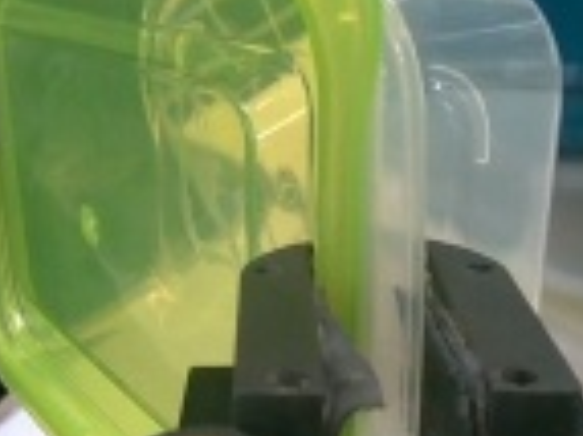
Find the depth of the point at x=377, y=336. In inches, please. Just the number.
3.7
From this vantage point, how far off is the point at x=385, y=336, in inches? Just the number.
3.7
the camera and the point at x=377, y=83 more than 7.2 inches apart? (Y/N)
N.
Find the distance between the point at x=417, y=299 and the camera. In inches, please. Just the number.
3.7
